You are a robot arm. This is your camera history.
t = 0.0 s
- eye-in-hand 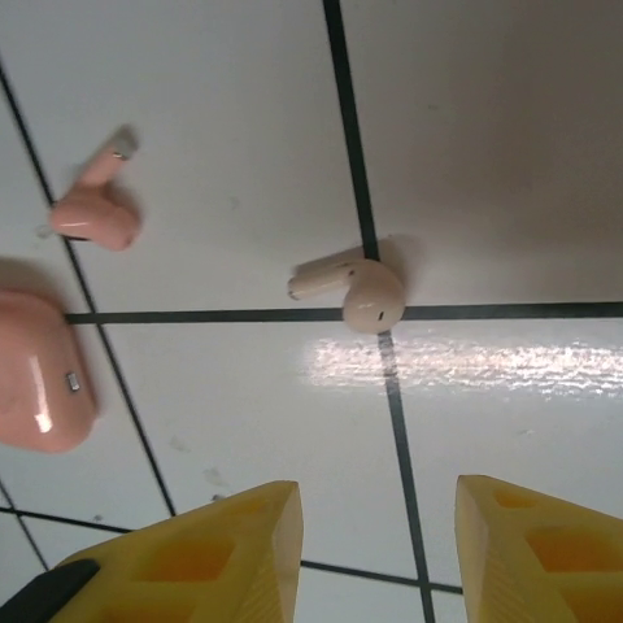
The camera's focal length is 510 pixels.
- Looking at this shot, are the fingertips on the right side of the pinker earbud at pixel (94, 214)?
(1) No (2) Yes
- (2) Yes
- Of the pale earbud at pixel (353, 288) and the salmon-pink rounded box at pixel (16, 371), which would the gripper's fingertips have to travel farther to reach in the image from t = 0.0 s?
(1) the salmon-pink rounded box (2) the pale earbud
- (1) the salmon-pink rounded box
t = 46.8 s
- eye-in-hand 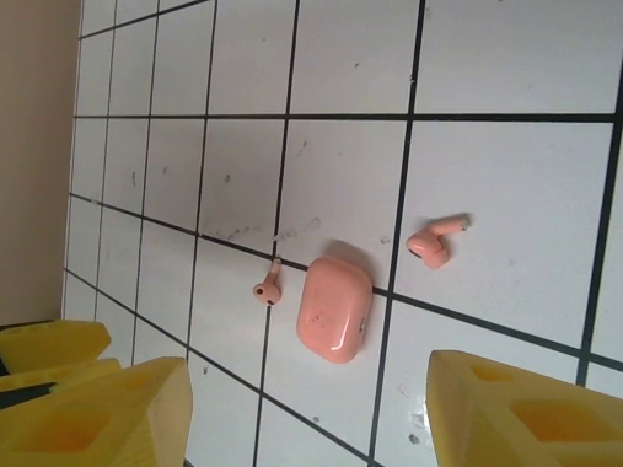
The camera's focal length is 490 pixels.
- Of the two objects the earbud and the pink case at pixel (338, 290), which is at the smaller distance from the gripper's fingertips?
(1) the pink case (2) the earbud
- (1) the pink case
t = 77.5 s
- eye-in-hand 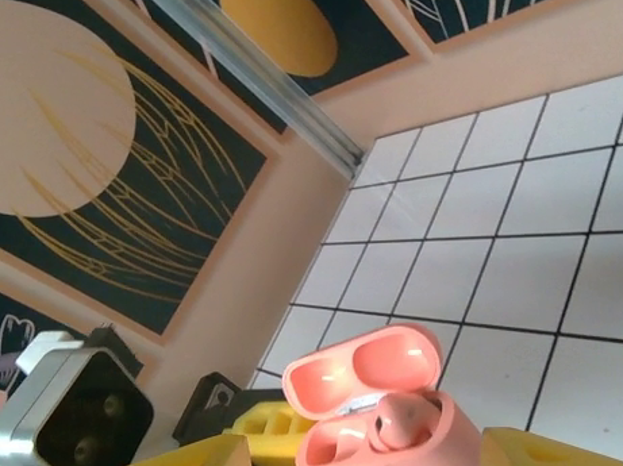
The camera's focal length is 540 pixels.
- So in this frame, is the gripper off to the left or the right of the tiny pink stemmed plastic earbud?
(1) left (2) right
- (1) left
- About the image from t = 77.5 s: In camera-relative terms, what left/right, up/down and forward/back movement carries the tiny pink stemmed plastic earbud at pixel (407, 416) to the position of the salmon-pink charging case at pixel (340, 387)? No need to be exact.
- left 18 millimeters; up 2 millimeters; forward 28 millimeters
